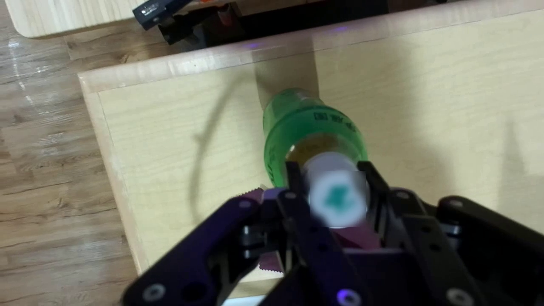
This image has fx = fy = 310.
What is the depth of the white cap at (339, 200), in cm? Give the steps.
Physical span: about 3.7 cm
Opposite edges: (329, 151), (345, 227)
Span in pixels = sqrt((345 - 329)^2 + (227 - 151)^2) = 78 px
Distance from the camera = focal length * physical span / span in pixels = 310 * 3.7 / 78 = 14.7 cm
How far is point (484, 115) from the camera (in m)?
0.355
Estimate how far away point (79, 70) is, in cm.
119.3
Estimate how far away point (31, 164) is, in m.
1.259
